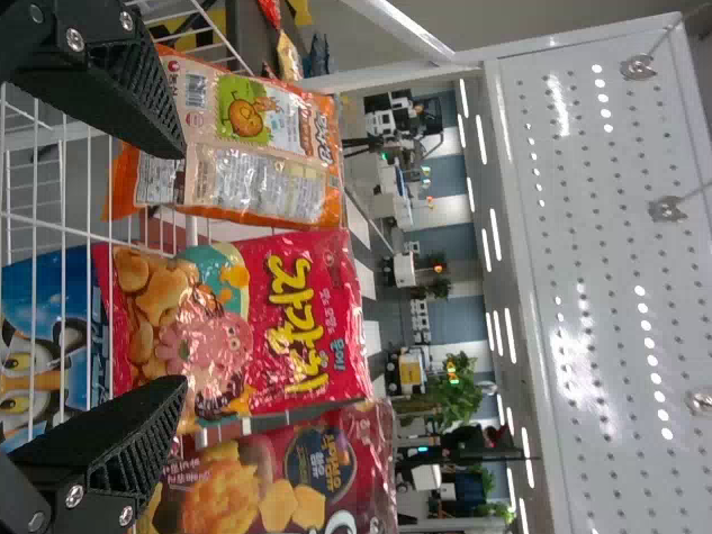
Quick check: how far is the point at (235, 274) from the orange bag at (251, 150), in millimetres? 117 millimeters.
Tell me the distance from the viewpoint to the orange bag at (251, 150). In millimetres, please. 411 millimeters.
camera to the point at (235, 274) distance pls
In millimetres, please. 400 millimeters.
Checking: how far is the point at (614, 284) from the point at (127, 362), in millimetres? 432 millimeters.
is the point at (147, 283) further away than 600 millimeters from cam Nope.
